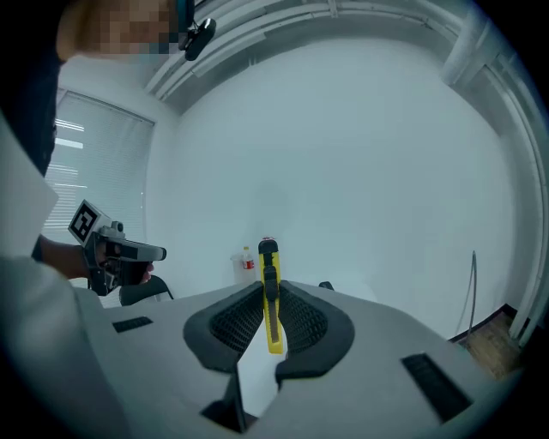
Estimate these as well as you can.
**Along the viewing direction, how far away is pixel (285, 268)? Roughly is fine.**
0.73 metres

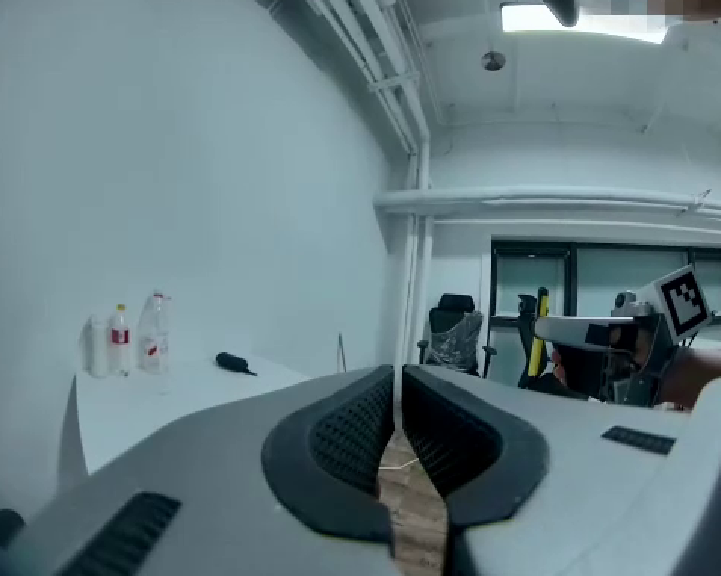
**Along the viewing direction, how far away is pixel (523, 362)? Roughly is fine.**
2.10 metres

